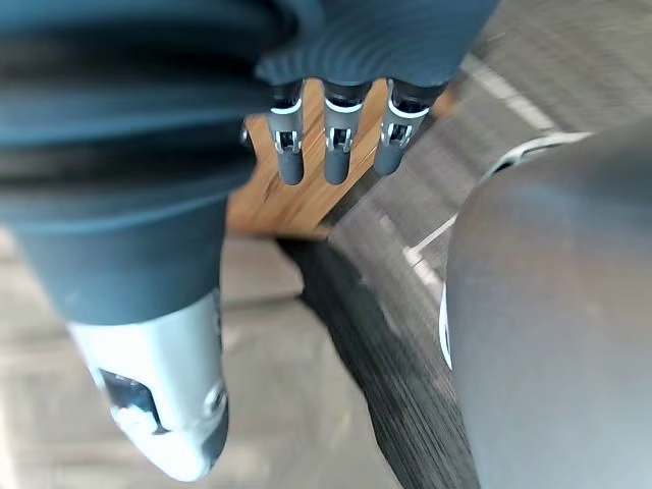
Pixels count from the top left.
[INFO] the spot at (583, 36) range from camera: 52.1 centimetres
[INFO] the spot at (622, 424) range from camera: 8.4 centimetres
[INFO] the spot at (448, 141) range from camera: 64.4 centimetres
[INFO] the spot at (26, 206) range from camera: 4.4 centimetres
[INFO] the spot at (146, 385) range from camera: 7.0 centimetres
